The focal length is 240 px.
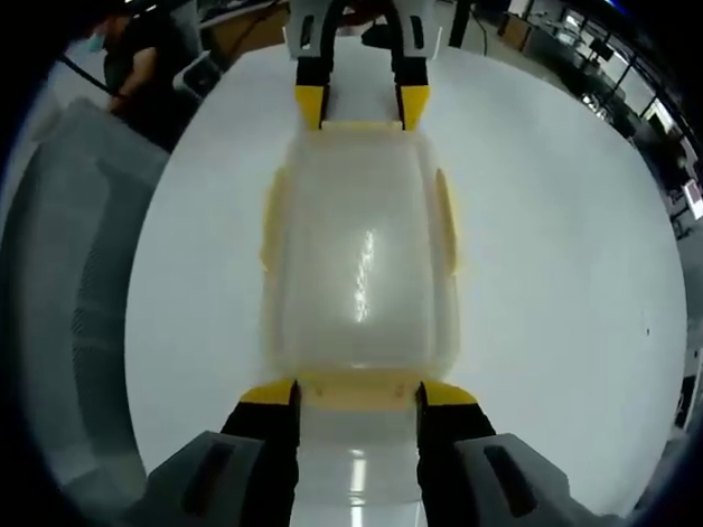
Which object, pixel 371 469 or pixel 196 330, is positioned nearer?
pixel 371 469

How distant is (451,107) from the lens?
0.613ft

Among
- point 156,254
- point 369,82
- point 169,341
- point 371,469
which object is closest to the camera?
point 371,469

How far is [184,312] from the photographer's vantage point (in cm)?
13.3

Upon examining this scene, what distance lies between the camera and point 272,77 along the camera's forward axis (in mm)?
214

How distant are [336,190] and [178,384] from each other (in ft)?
0.58

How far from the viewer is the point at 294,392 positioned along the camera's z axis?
8.8 cm

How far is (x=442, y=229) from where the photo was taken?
0.14 m

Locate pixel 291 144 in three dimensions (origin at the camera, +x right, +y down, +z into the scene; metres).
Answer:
(-0.049, -0.096, 0.171)

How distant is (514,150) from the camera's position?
0.17 metres

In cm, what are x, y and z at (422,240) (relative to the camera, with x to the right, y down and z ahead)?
(4.4, -1.5, 14.2)

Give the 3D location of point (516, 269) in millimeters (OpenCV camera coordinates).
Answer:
(115, 3, 136)

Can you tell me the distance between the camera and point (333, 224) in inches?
5.77

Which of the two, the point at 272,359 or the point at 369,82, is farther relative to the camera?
the point at 369,82

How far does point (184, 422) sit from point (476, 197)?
0.27 meters

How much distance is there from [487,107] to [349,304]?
260mm

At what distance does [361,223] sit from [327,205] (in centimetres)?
2.6

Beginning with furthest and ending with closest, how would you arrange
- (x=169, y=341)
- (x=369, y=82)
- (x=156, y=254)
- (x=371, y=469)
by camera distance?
(x=369, y=82)
(x=156, y=254)
(x=169, y=341)
(x=371, y=469)

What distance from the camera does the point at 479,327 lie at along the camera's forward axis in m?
0.13

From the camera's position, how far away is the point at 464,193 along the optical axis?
153mm

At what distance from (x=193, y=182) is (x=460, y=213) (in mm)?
218

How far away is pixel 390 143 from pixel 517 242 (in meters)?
0.12

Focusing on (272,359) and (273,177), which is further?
(273,177)
